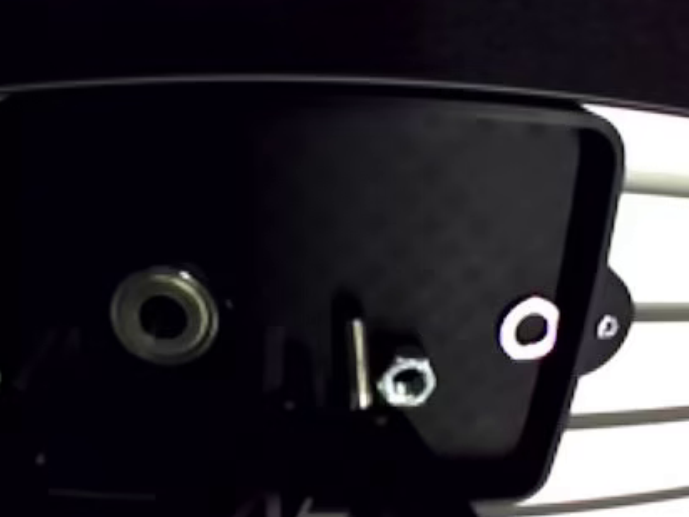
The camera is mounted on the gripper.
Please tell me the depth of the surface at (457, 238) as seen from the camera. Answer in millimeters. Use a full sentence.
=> The surface at (457, 238) is at a depth of 203 mm.
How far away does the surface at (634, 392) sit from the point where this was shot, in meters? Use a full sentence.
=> Along the camera's viewing axis, the surface at (634, 392) is 0.240 m out.
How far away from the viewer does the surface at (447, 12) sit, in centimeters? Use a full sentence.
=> The distance from the camera to the surface at (447, 12) is 18.3 cm.
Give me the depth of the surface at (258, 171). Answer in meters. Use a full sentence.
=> Seen from the camera, the surface at (258, 171) lies at a depth of 0.190 m.
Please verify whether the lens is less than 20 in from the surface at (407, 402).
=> yep
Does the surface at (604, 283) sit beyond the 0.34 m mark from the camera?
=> nope
